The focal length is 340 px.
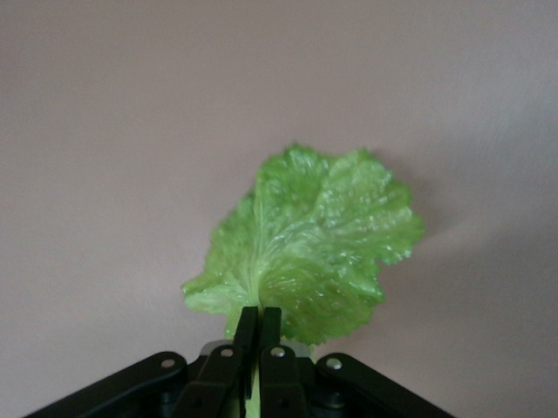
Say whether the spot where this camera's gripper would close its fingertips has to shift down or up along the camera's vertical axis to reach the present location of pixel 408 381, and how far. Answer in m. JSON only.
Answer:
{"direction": "down", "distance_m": 0.036}

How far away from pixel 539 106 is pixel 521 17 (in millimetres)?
50

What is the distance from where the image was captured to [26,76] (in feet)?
0.854

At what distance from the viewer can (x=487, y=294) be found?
0.611 ft

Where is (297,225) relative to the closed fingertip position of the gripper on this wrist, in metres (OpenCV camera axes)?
(0.018, -0.056, 0.005)

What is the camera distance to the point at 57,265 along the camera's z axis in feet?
0.827

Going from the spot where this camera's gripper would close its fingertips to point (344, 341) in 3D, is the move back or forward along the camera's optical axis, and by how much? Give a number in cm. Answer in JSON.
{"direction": "forward", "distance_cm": 3.9}

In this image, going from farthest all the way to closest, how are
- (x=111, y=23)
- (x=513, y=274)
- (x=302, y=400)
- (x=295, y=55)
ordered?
(x=111, y=23) > (x=295, y=55) > (x=513, y=274) > (x=302, y=400)

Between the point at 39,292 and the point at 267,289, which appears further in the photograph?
the point at 39,292

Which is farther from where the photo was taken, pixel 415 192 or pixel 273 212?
pixel 415 192

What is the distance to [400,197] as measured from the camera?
6.78 inches

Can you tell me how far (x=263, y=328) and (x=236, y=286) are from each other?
1.14 inches

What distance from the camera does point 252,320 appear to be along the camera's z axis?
0.148m

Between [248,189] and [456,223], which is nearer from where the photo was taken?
[456,223]

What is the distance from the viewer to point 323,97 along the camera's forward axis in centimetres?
20.8

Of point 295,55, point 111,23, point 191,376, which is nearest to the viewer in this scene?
point 191,376

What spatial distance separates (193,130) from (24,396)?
0.243 metres

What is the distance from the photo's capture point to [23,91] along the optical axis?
26.1 centimetres

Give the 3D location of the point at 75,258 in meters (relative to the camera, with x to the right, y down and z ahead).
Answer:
(-0.153, 0.034, 0.249)

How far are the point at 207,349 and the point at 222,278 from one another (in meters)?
0.044

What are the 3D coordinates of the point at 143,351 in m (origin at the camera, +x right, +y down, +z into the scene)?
(-0.097, 0.097, 0.235)

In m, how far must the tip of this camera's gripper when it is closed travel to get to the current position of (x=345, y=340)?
0.064

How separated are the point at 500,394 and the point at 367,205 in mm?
129

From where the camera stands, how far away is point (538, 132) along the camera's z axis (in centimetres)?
18.1

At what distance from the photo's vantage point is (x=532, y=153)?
182 millimetres

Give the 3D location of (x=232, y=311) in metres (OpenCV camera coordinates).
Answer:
(-0.024, 0.049, 0.166)
